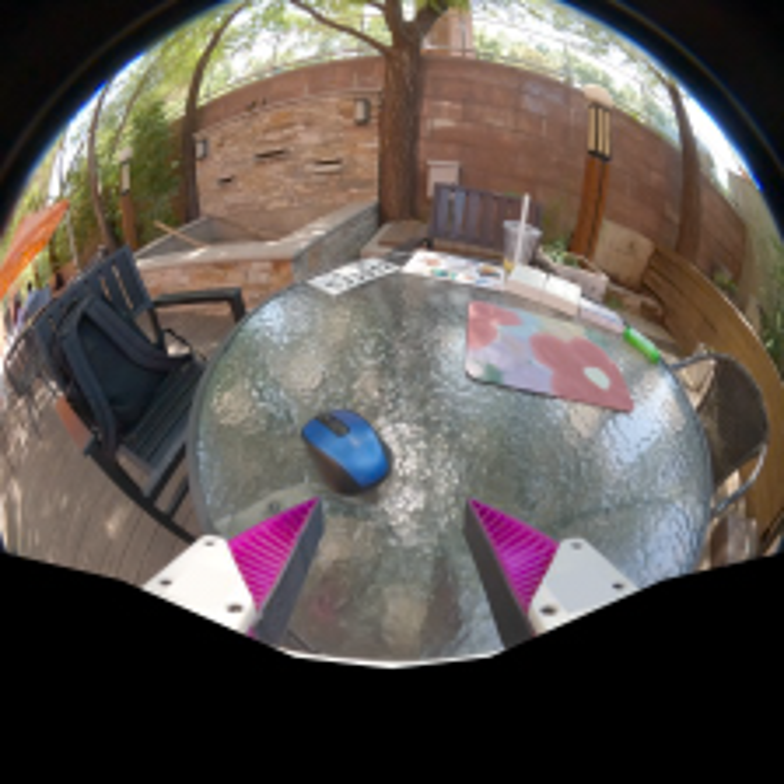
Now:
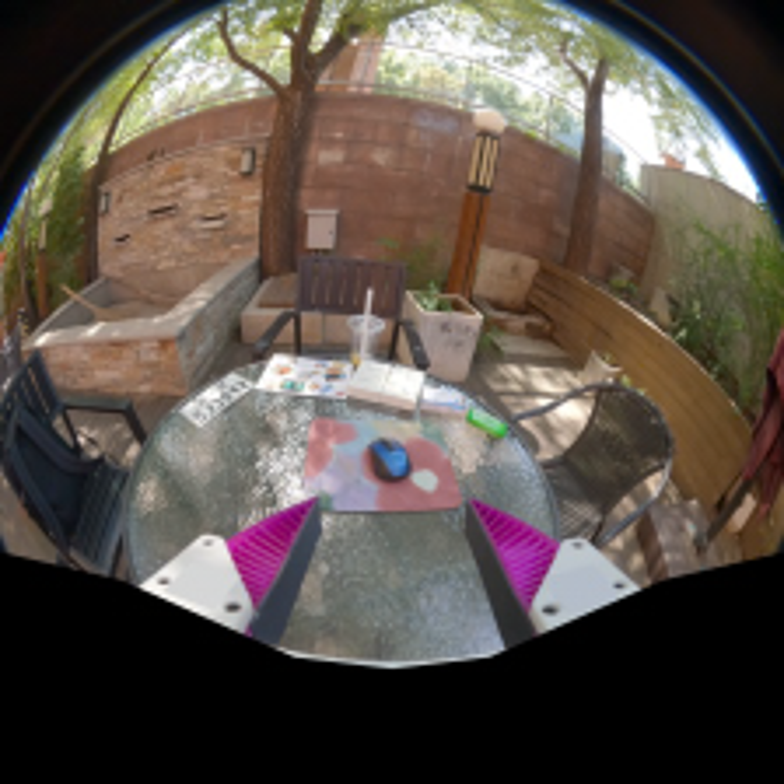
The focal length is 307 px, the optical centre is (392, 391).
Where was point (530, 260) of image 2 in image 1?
[645, 240]
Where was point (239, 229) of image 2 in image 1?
[358, 173]
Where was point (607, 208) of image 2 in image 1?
[708, 203]
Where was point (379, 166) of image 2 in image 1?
[498, 127]
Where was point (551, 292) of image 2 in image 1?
[664, 275]
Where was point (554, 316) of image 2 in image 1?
[667, 301]
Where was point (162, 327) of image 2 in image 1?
[277, 249]
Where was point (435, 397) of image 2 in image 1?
[595, 309]
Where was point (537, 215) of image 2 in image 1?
[650, 196]
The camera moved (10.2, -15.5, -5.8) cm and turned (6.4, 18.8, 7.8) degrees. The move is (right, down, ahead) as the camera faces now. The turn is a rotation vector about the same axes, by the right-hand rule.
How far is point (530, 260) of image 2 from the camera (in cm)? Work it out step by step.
Same point in image 1: (645, 240)
Lens distortion: too large to triangulate
Depth by eye: about 327.2 cm
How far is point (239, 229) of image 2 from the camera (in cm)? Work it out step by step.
Same point in image 1: (358, 173)
Lens distortion: too large to triangulate
Depth by eye: about 258.0 cm
